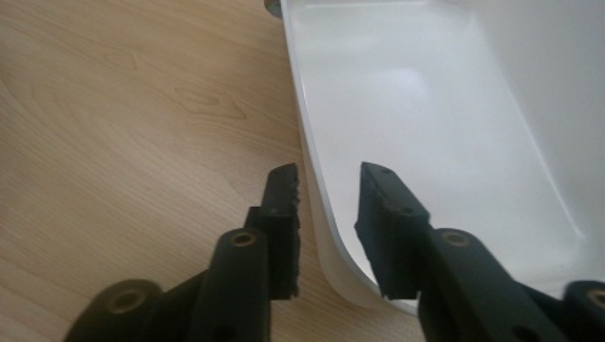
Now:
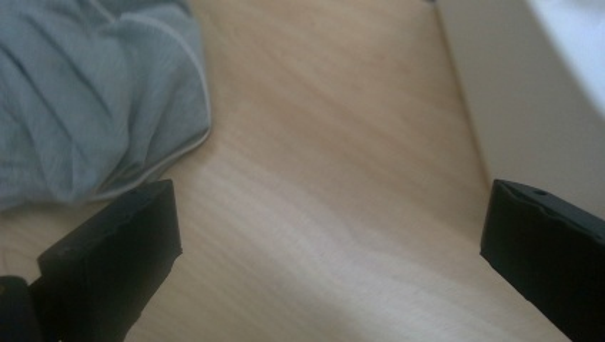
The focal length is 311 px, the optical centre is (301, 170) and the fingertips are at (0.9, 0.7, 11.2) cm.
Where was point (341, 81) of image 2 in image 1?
[161, 143]
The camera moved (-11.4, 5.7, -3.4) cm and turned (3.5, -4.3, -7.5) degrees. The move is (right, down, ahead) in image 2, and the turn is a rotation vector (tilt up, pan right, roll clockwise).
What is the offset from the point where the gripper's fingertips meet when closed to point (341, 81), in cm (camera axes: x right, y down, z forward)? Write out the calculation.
Match in image 1: (161, 143)
Lens distortion: small
Without the rotation = (161, 143) rotated by (-3.5, 4.3, 7.5) degrees = (192, 147)
Shift in x = 192 - 341 = -149 px
Pixels from centre = 192 - 301 = -109 px
Depth = (focal length × move right - pixels from centre × move ahead) / shift = (311 × (-11.4) - (-109) × (-3.4)) / (-149) = (-3545.4 - 370.6) / (-149) = -3916 / (-149) = 26.3 cm
Right of the camera = (x - centre x) × depth / focal length = (341 - 301) × 26.3 / 311 = 3.4 cm
Down from the camera = (y - centre y) × depth / focal length = (81 - 170) × 26.3 / 311 = -7.5 cm
Offset = (right, down, depth) - fingertips = (3.4, -7.5, 26.3) - (0.9, 0.7, 11.2) = (2.5, -8.2, 15.1) cm
Is that point where the fingertips would close? no
